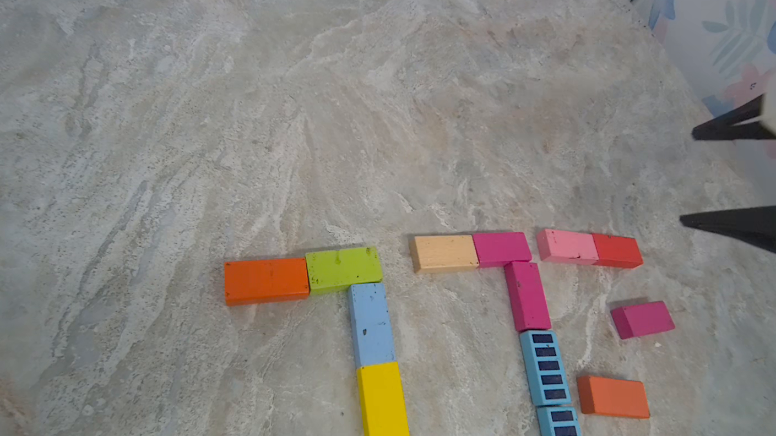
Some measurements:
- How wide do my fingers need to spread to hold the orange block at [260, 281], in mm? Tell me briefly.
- The estimated width of the orange block at [260, 281] is 30 mm.
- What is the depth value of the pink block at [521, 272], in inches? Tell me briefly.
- From the viewpoint of this photo, the pink block at [521, 272] is 13.7 in away.
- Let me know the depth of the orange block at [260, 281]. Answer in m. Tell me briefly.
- Looking through the camera, the orange block at [260, 281] is about 0.280 m away.
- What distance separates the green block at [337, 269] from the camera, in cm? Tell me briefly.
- The z-distance from the camera to the green block at [337, 269] is 29.9 cm.
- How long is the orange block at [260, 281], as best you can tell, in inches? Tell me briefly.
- The estimated length of the orange block at [260, 281] is 2.4 in.
